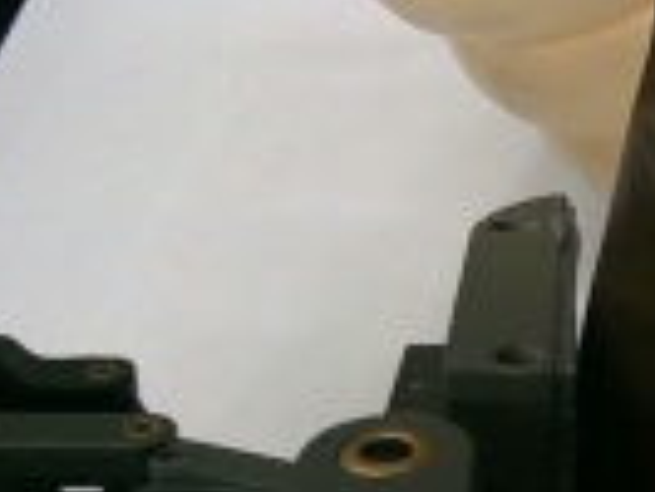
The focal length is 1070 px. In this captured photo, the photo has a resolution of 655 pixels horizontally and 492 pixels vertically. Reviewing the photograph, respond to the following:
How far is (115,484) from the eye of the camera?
0.523 feet

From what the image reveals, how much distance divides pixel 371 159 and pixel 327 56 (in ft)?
0.200

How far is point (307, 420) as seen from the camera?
0.300m

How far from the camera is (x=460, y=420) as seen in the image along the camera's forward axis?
80 mm

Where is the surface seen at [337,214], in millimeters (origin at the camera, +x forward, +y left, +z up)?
(334, -4, 9)

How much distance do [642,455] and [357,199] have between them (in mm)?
248

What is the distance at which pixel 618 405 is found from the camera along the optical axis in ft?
0.280

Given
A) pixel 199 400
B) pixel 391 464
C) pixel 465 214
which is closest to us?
pixel 391 464

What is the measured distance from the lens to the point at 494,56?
0.205 meters

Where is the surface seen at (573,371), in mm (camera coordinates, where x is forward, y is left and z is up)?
(85, -20, -10)

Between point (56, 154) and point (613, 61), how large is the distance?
343 millimetres

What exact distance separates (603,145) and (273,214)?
16.0 centimetres

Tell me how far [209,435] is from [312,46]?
142 mm

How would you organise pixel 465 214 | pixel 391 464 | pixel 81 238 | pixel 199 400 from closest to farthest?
pixel 391 464 < pixel 465 214 < pixel 199 400 < pixel 81 238

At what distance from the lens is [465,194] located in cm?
29.6

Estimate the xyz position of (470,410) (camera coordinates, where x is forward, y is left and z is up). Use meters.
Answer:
(0.079, -0.011, -0.012)

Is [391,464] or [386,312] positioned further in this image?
[386,312]

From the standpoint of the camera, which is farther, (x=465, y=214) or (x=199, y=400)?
(x=199, y=400)

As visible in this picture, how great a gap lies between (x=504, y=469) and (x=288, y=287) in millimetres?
256

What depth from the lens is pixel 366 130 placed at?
1.124 feet

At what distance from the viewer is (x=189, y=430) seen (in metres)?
0.337

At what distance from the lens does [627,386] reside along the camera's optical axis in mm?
85
